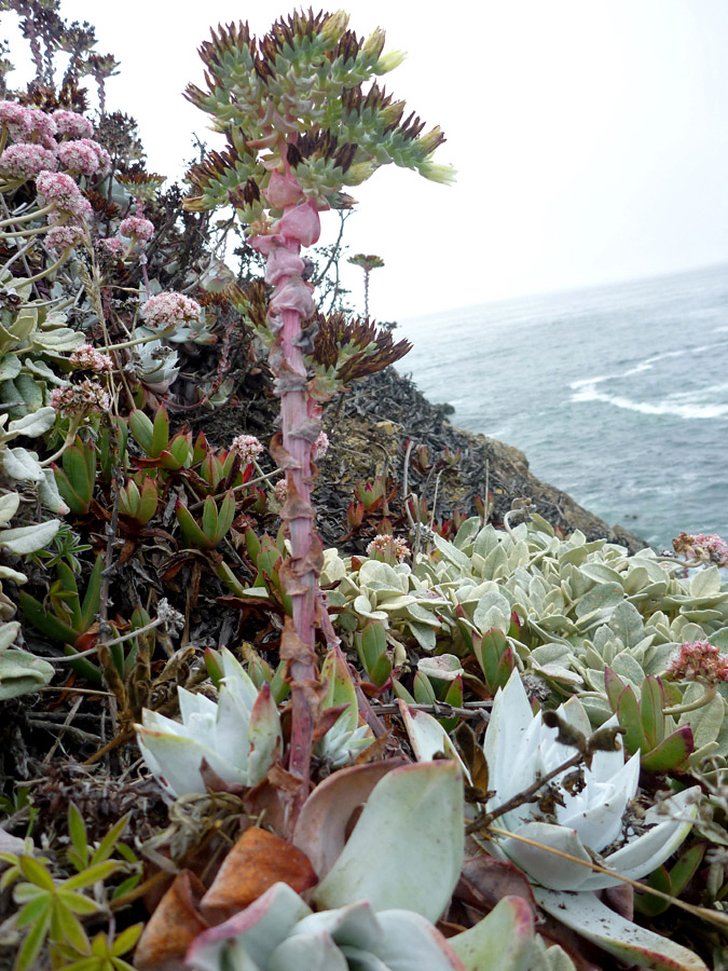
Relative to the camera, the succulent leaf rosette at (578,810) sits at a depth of 37 centimetres.
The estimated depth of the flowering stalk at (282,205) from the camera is 33 centimetres.
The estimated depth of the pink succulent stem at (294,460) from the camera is 33 centimetres.
